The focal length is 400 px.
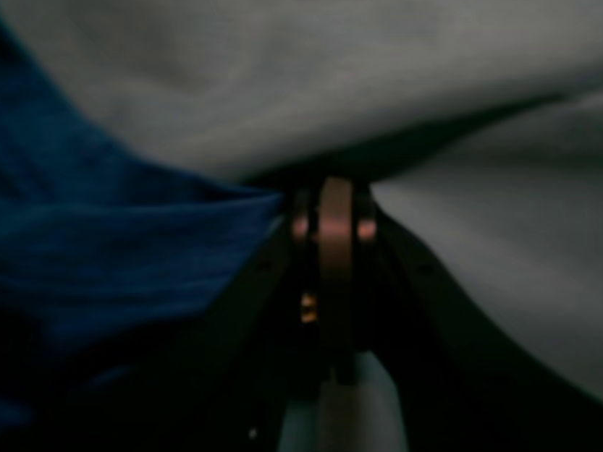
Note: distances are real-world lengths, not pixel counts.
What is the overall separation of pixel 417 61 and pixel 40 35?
9.6 centimetres

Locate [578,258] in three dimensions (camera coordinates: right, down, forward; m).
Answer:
(0.085, 0.010, 0.113)

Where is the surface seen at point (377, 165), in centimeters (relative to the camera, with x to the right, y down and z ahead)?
(2.2, -1.7, 11.0)

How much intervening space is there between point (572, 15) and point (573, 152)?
1.60 inches

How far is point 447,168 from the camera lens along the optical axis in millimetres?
110

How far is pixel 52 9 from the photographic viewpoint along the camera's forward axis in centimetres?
10.3

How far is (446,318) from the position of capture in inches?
2.59

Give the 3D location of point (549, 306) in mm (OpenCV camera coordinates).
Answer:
(76, 25, 113)

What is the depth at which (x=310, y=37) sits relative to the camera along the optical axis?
106 mm

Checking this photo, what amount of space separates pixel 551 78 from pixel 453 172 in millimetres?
41

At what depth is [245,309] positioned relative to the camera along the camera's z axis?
0.07 metres

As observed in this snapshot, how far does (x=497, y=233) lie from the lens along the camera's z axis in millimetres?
111

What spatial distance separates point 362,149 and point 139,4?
66 mm

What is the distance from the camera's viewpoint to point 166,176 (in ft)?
0.37

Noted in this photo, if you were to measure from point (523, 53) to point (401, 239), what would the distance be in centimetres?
7.1

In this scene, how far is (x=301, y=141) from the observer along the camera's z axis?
10.7 cm

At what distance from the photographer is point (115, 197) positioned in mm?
118
